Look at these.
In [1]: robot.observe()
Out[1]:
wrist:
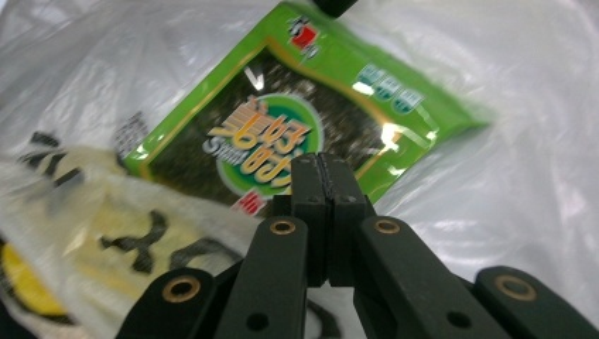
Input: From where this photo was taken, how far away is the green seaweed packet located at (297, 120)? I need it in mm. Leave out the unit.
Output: 140
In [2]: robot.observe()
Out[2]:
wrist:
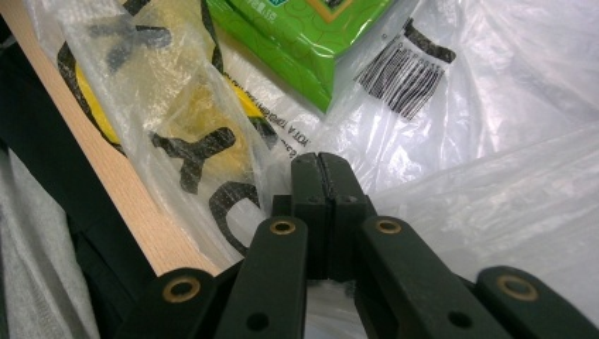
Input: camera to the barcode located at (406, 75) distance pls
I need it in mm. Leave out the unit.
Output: 110
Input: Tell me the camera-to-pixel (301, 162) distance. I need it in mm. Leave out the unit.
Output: 95
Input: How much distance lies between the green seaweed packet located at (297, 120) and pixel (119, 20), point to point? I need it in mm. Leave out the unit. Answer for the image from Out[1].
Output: 188
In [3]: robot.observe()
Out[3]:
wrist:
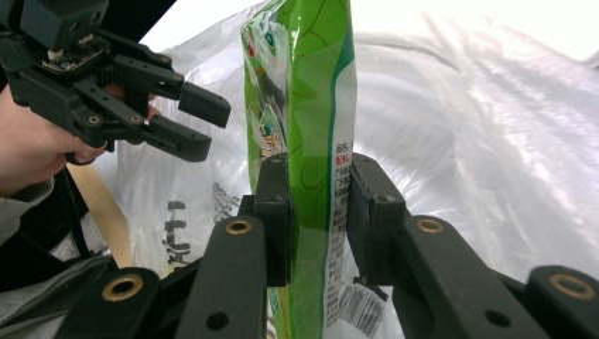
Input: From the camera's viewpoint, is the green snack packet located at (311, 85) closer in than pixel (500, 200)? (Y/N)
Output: Y
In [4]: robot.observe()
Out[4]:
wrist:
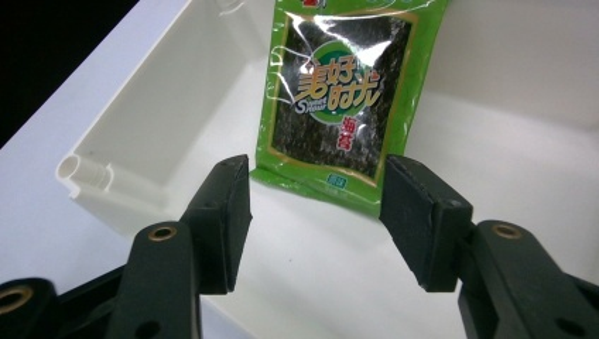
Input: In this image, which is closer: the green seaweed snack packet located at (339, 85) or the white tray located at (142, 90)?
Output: green seaweed snack packet
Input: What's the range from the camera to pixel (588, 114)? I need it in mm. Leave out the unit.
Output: 174
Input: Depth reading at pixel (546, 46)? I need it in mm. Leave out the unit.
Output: 157
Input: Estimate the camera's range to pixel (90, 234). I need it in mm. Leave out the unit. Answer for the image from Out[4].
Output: 273
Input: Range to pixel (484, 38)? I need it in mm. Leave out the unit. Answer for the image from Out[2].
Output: 106
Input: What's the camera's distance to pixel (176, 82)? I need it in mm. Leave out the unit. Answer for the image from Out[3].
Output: 231
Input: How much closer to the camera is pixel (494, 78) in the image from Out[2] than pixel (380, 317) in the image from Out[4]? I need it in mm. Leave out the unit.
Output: 72
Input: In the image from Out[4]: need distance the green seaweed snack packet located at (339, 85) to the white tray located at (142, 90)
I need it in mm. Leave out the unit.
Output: 141
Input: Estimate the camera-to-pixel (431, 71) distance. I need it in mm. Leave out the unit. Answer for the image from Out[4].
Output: 207
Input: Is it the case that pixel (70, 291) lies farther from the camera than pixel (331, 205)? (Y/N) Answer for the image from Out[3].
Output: Y
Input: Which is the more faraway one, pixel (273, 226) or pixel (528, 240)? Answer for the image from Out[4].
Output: pixel (273, 226)
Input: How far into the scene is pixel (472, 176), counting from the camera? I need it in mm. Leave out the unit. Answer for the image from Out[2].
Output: 102
